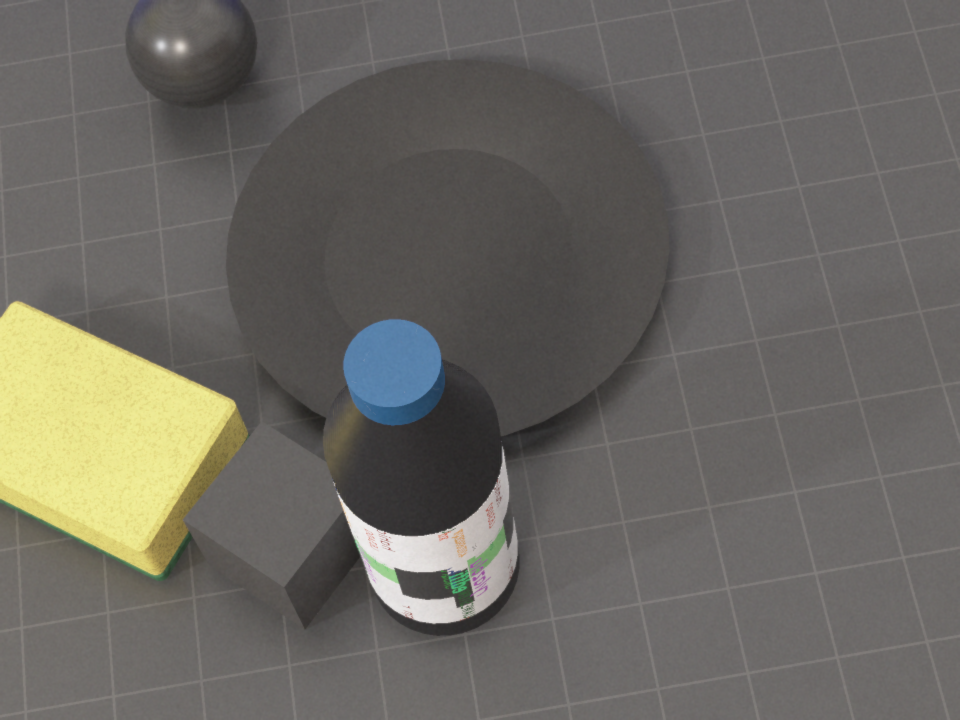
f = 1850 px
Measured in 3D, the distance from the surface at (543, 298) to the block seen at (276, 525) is 16 cm.
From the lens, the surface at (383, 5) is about 84 cm away.
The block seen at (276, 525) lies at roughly 68 cm from the camera.
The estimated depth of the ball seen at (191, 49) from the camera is 78 cm.
